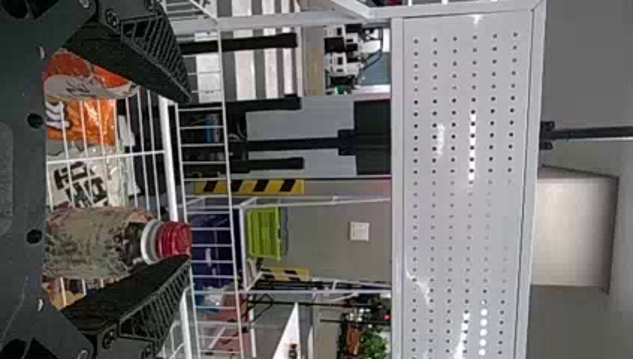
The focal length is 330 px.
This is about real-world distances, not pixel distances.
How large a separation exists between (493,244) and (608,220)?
6.981ft

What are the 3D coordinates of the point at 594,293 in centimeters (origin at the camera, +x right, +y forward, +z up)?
(180.2, 207.7, -74.2)

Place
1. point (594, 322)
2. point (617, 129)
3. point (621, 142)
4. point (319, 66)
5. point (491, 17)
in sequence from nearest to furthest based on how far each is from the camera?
1. point (491, 17)
2. point (617, 129)
3. point (621, 142)
4. point (594, 322)
5. point (319, 66)

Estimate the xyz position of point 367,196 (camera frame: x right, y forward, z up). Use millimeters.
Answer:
(338, 2165, -114)

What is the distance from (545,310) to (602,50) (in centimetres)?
188.3

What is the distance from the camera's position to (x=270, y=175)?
2.26m

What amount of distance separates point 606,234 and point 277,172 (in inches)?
82.28

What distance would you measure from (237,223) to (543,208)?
1.91 m

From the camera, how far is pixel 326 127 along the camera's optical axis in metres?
2.15

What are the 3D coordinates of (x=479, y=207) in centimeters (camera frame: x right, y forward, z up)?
(22.7, 45.0, -3.9)

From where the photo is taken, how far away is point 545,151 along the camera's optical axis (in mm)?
2415

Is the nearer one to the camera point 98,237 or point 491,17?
point 98,237

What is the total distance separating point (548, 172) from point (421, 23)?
2.21m

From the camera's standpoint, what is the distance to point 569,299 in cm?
226.5

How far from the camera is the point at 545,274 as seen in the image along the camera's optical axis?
2036 millimetres

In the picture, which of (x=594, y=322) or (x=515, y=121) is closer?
(x=515, y=121)

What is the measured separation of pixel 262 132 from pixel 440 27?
1888mm

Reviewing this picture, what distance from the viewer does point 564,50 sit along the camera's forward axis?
2274mm

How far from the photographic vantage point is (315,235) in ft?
7.37

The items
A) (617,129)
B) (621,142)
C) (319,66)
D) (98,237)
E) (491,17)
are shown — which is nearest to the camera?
(98,237)

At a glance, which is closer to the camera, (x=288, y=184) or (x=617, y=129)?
(x=617, y=129)

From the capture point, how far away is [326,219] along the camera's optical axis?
2.21 metres

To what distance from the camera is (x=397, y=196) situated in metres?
0.46
